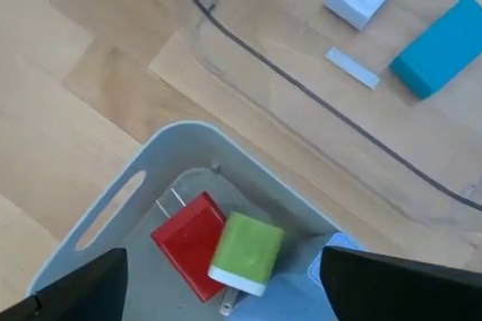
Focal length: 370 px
I'm trying to aim at the blue block seen at 465,29 — tell me the sideways and up/down shift. Measure in cm. Format: JSON Count right and up as positive. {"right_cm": 16.6, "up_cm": 7.8}
Lateral offset direction of the green block seen at 249,243 relative to the TCP: left or right? Format: JSON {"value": "right"}
Robot, how far forward along the gripper's axis is the red charger seen at 187,236 from your fingertips? Measure in cm. Format: JSON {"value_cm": 11.1}
Where does the red charger seen at 187,236 sit, left or right, with respect to the gripper? Format: JSON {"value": "left"}
Ignoring left-right and up-down, how far ahead of the fingers along the gripper's axis is the blue block seen at 465,29? Measure in cm. Format: JSON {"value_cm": 16.6}
After going 20 cm forward, am I still short of the green block seen at 249,243? Format: JSON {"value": false}
